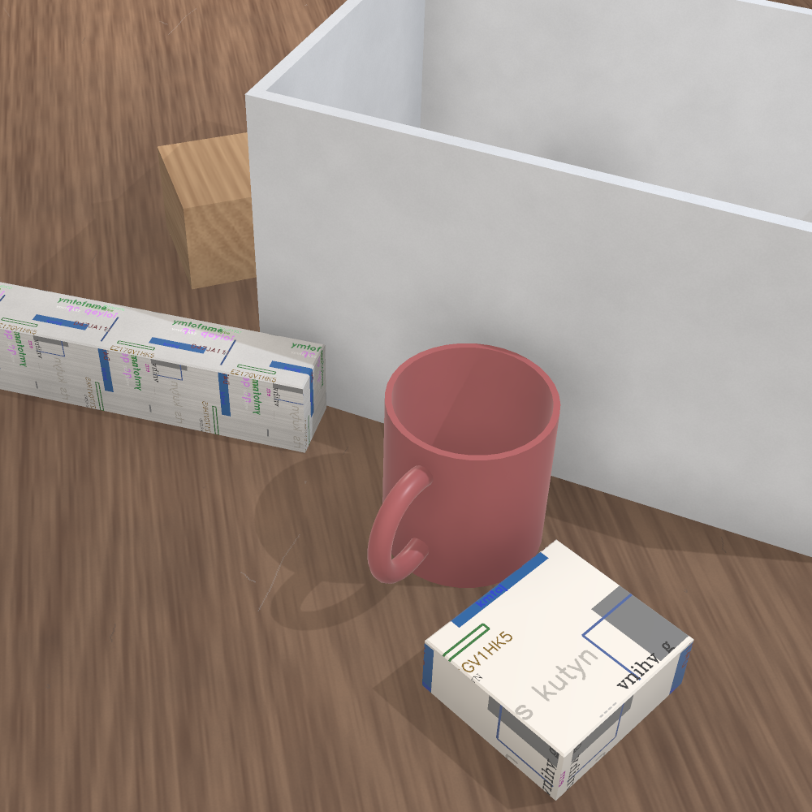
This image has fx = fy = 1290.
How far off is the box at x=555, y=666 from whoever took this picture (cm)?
51.3

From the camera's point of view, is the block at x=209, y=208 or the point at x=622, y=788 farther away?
block at x=209, y=208

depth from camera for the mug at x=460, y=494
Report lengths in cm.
54.3

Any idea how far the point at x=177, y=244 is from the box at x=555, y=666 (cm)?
37.1

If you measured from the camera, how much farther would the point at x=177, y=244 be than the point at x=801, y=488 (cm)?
18.1

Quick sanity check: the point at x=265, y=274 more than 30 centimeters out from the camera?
Yep

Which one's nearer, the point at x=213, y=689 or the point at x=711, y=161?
point at x=213, y=689

